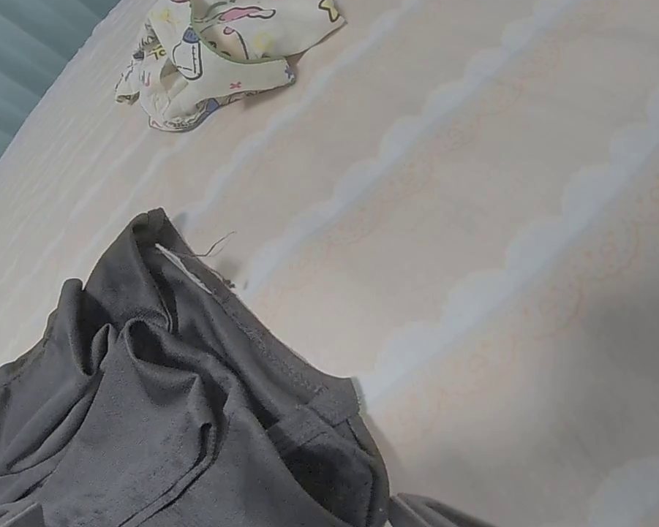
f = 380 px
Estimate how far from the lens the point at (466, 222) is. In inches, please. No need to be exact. 6 inches
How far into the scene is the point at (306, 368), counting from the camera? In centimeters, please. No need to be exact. 15 centimeters
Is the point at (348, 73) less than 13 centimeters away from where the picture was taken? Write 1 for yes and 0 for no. 0
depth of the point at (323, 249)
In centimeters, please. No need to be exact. 17 centimeters
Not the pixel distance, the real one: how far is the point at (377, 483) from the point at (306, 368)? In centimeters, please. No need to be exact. 5 centimeters
